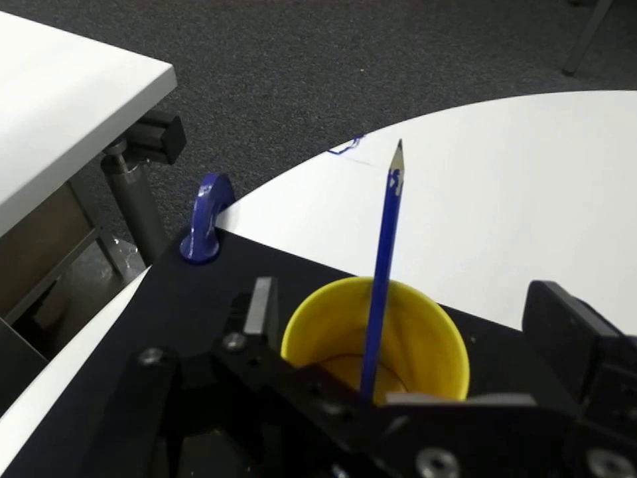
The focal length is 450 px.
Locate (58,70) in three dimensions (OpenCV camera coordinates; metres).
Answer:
(-0.261, -0.169, 0.450)

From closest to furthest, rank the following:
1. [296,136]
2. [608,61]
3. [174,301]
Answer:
[174,301] < [296,136] < [608,61]

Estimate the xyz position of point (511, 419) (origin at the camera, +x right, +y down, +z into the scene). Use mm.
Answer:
(35, 33, 84)

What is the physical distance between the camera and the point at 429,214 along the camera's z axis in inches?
15.01

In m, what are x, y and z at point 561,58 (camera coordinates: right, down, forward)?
(1.000, -0.742, 1.887)

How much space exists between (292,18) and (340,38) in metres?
0.27

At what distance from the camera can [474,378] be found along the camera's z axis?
29.7 cm

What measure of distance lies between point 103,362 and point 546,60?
2081 millimetres

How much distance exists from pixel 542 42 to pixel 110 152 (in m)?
2.06

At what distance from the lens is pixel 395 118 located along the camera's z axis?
1.63 m

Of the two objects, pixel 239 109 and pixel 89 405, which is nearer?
pixel 89 405

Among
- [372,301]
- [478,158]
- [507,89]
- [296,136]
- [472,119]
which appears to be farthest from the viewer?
[507,89]

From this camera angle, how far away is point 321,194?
389 millimetres

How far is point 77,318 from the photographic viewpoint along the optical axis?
2.532 feet

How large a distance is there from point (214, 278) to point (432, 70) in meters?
1.73

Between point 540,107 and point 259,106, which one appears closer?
point 540,107

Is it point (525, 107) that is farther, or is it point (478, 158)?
point (525, 107)

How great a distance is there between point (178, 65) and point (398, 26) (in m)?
0.97

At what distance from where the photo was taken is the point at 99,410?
0.891 feet

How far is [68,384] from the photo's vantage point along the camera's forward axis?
0.28 m

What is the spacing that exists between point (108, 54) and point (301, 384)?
48.7 centimetres

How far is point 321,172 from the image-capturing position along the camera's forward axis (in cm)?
40.6

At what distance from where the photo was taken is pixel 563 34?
2008 millimetres
